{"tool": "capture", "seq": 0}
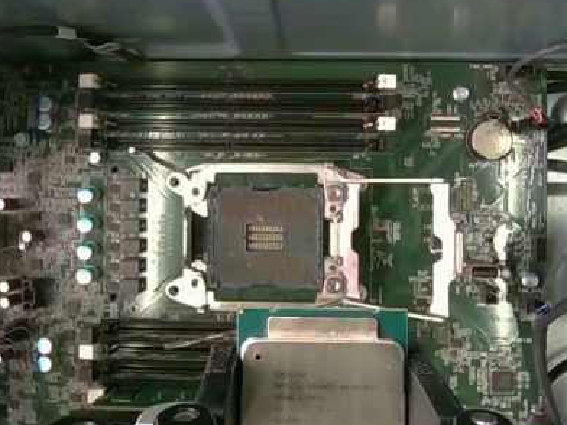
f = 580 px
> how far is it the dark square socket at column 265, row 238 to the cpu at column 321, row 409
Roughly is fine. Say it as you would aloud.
one hundred fifty-four millimetres
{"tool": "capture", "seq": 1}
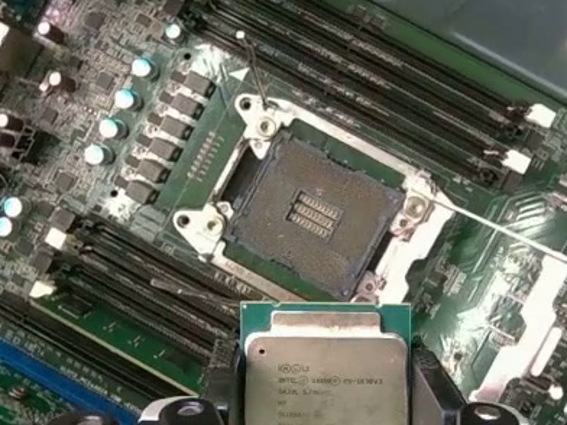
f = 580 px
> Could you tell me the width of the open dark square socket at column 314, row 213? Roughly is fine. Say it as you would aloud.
fifty-nine millimetres
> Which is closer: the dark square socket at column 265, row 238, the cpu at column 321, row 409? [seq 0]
the cpu
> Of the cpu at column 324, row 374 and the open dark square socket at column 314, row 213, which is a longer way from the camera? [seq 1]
the open dark square socket
